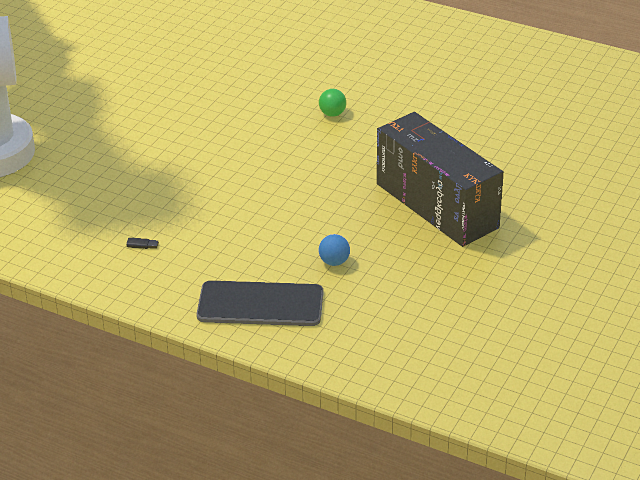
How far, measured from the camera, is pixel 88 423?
2815 mm

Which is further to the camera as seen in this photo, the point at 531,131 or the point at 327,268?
the point at 531,131

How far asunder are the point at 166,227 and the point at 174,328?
0.200m

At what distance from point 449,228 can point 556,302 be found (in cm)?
17.9

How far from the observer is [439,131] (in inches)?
81.33

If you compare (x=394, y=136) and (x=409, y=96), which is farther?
(x=409, y=96)

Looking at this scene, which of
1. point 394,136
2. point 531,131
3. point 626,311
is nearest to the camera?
point 626,311

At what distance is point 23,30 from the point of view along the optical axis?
8.067 feet

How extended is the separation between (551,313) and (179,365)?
3.793 feet

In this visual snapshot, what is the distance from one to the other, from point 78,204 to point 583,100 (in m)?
0.741

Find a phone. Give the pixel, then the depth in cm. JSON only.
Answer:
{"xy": [260, 303], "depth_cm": 192.8}

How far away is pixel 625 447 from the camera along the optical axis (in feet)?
5.716

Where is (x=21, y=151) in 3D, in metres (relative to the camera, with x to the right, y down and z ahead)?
(-0.405, -0.120, 2.151)

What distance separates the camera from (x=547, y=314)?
6.294 ft

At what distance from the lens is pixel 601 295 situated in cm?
194.5

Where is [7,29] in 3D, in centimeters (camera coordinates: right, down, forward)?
(-40.7, -27.4, 206.1)

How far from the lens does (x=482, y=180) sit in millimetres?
1980

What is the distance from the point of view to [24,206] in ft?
6.895
